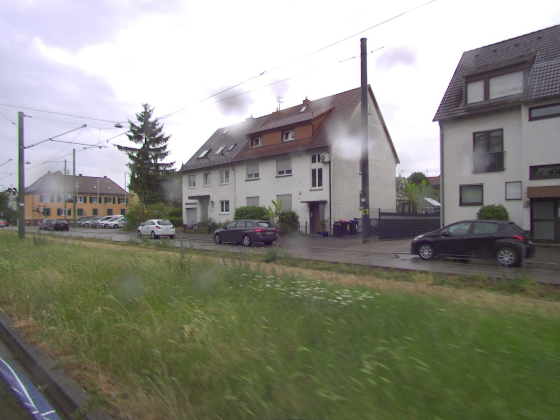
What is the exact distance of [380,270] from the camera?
30.3 ft

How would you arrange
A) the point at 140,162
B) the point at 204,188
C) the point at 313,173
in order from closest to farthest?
the point at 313,173, the point at 204,188, the point at 140,162

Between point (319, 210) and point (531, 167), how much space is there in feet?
44.8

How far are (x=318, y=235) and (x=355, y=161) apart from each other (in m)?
6.60

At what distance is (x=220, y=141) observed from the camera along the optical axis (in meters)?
39.8

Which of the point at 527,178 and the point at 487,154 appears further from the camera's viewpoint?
the point at 487,154

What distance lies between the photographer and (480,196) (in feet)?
60.5

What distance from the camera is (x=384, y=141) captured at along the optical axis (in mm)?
30625

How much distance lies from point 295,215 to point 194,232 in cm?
1154

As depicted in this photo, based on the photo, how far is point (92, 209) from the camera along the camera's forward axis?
81282 mm

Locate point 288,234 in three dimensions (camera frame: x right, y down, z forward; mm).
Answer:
(635, 1720, 24858)

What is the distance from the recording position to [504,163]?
56.9 feet

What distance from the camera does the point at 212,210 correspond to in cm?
3571

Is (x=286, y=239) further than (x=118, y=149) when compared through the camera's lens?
No

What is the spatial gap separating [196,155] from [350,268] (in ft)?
112

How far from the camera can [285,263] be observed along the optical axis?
11049 mm

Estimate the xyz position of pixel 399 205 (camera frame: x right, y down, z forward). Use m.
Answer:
(11.51, -0.39, 32.94)

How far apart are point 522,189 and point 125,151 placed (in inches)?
1611

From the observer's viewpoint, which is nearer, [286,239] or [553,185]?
[553,185]

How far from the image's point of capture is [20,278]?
6.65 m

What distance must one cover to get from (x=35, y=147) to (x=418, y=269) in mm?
20755

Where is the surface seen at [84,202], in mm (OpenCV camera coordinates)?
(-43411, -1629, 80076)

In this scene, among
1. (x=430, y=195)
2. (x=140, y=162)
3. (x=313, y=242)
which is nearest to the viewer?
(x=313, y=242)
